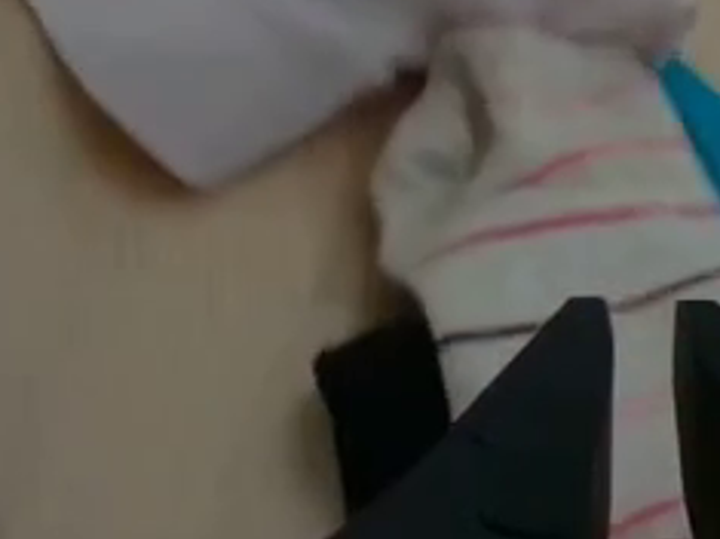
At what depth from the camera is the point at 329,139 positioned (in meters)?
0.25

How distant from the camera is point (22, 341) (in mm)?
214

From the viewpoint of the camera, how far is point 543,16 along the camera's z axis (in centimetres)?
22.9

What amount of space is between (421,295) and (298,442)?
0.145ft

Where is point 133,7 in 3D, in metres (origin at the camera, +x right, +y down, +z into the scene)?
(-0.054, -0.064, 0.252)

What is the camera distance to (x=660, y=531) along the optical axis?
0.17 meters

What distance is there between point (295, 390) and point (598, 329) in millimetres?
129

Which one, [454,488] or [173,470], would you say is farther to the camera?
[173,470]

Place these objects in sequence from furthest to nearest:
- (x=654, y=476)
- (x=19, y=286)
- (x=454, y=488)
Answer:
(x=19, y=286), (x=654, y=476), (x=454, y=488)

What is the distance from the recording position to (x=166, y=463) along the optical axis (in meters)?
0.21

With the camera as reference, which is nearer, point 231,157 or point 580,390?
point 580,390

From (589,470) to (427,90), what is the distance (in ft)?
0.59

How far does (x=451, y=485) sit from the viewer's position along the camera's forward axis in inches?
2.63

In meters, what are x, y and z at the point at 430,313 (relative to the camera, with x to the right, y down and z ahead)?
(0.014, 0.008, 0.186)

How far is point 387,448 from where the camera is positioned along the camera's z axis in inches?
7.55

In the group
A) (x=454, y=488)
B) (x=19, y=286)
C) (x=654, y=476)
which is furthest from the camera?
(x=19, y=286)

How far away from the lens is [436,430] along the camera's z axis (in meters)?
0.19

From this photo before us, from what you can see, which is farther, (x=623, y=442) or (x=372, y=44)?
(x=372, y=44)

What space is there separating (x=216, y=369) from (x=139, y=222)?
0.04 meters

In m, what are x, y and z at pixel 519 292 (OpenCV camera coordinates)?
(0.031, 0.005, 0.190)

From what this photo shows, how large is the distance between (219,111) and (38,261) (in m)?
0.05

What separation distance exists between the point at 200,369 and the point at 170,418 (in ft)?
0.04

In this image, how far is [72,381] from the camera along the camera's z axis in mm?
211
